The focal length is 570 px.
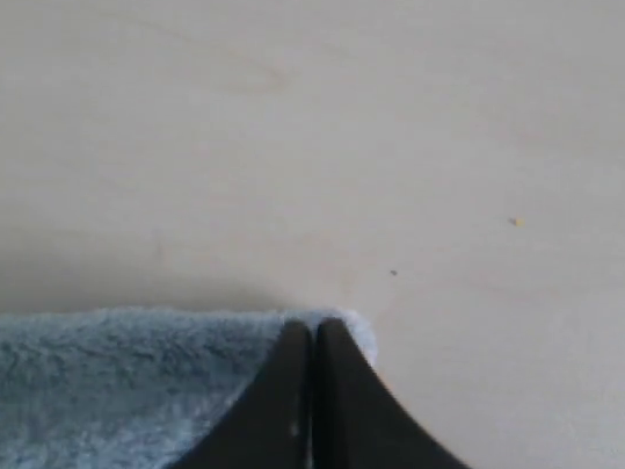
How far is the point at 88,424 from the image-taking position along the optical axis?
11.5 cm

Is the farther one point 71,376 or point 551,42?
point 551,42

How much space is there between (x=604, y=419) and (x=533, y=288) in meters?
0.038

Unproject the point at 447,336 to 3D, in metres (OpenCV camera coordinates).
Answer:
(0.034, 0.025, 0.144)

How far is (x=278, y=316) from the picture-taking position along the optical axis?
0.127m

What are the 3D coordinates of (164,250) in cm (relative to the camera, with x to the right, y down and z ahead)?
(-3.3, 0.3, 12.8)

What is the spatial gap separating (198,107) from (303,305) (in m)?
0.053

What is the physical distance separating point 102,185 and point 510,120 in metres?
0.108

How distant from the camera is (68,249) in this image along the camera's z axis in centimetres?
12.3

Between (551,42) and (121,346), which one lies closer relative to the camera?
(121,346)

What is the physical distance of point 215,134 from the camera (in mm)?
136

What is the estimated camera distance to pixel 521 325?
150mm

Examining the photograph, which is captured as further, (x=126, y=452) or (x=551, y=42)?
(x=551, y=42)

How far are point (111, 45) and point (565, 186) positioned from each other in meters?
0.124

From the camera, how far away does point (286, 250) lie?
0.136 metres

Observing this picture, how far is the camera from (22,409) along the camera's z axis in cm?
11.2

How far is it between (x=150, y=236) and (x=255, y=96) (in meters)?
0.042

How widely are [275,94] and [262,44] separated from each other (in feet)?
0.043

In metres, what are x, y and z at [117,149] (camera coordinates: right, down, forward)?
(-0.044, -0.019, 0.130)

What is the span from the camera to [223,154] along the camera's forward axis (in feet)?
0.445

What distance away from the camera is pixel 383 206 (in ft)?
0.474
